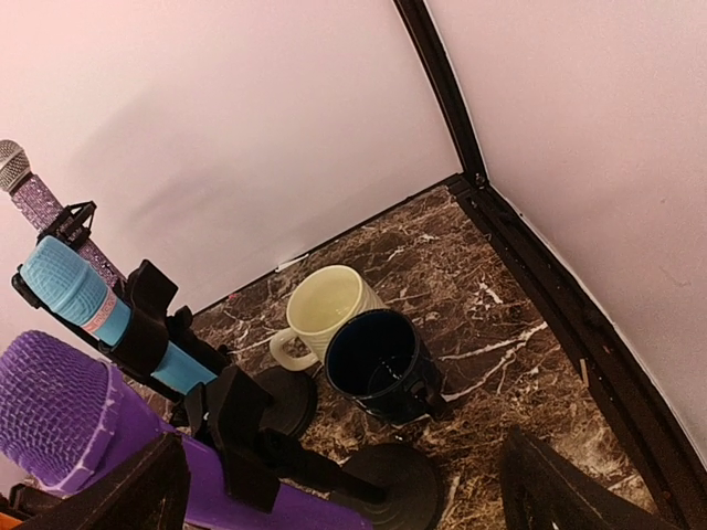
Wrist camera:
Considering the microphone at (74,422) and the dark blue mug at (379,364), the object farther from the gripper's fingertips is the dark blue mug.
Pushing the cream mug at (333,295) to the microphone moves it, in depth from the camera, closer
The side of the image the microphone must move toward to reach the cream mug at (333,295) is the right.
